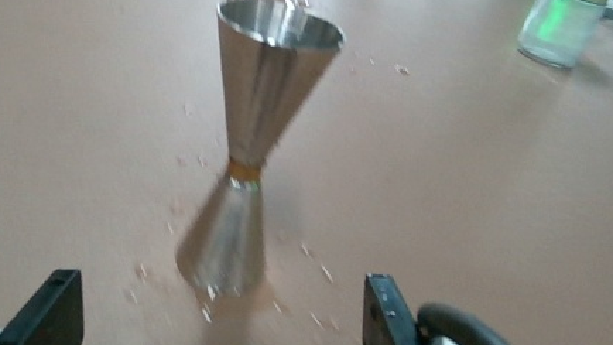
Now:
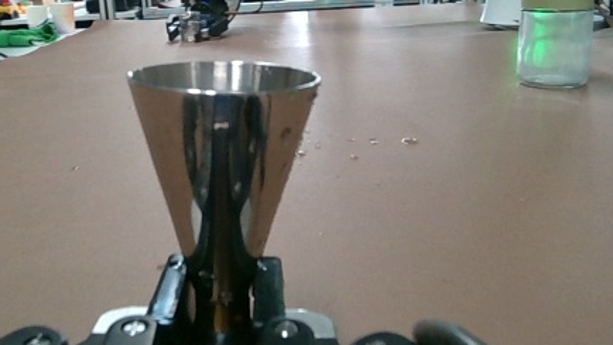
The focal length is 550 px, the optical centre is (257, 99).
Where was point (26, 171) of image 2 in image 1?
[85, 0]
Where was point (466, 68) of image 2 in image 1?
[479, 20]
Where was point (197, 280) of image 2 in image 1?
moved
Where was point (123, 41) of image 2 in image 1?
out of view
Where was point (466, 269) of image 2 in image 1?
[405, 177]
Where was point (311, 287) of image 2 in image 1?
[292, 156]
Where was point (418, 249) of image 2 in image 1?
[377, 154]
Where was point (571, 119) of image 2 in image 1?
[541, 94]
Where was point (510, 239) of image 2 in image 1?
[445, 167]
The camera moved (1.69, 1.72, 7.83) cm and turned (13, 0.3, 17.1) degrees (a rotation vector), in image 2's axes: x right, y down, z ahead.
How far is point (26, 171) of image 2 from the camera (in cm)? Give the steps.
In image 1: (85, 0)
Lens distortion: small
Without the rotation = (85, 0) rotated by (-13, -0.3, -17.1) degrees = (80, 179)
Disparity in x = 80 - 26 = 54 px
Pixels from centre = 80 - 257 = -177 px
Depth = (focal length * move right - pixels from centre * move ahead) / disparity = (550 * 1.69 - (-177) * 7.83) / 54 = (929.5 - (-1385.91)) / 54 = 2315.41 / 54 = 42.9 cm
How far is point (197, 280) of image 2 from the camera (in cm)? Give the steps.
In image 1: it moved, so can't triangulate
Depth by eye: about 13.2 cm
